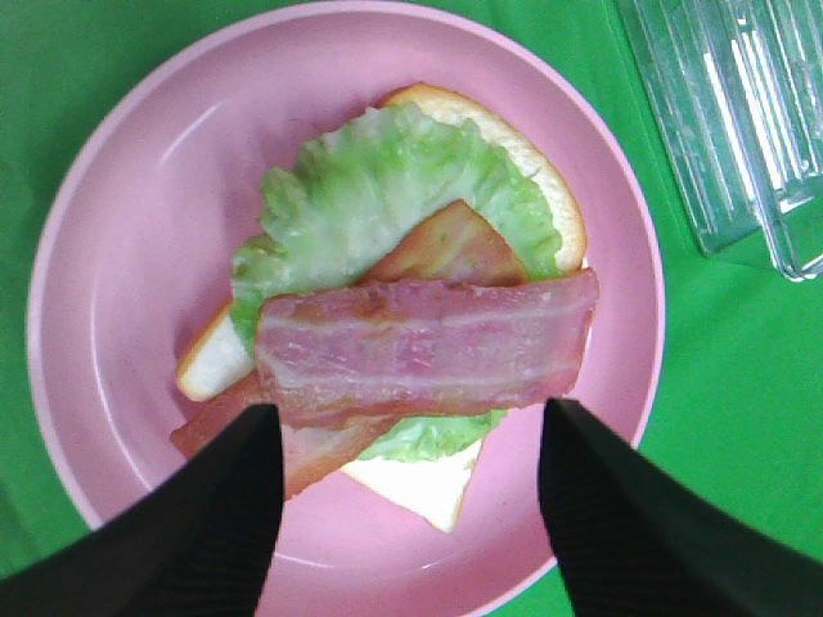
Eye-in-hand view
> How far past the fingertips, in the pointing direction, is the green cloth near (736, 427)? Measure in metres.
0.148 meters
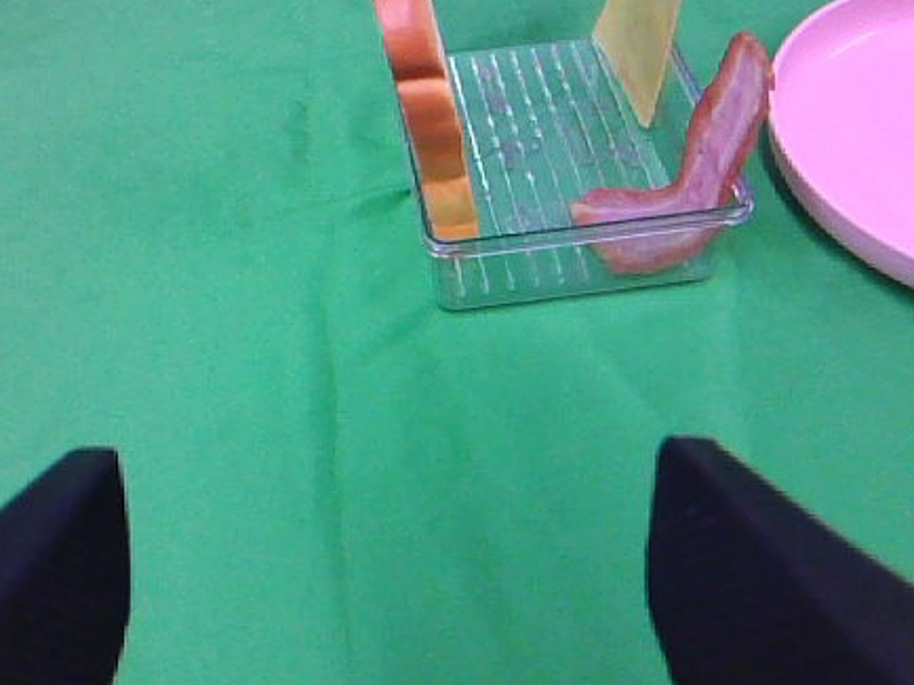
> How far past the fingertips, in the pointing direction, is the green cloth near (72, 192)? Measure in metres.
0.379 meters
